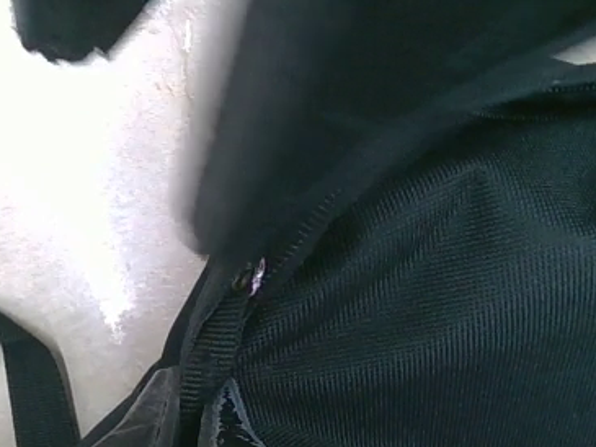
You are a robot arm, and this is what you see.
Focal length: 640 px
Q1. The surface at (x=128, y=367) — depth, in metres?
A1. around 0.26 metres

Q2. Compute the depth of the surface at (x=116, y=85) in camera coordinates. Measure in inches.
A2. around 11 inches

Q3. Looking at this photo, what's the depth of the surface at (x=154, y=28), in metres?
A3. around 0.27 metres

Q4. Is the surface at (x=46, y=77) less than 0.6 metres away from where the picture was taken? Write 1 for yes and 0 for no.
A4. 1

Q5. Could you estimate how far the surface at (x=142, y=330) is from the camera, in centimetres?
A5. around 26 centimetres

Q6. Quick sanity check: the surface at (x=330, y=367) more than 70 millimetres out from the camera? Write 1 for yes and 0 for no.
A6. 1

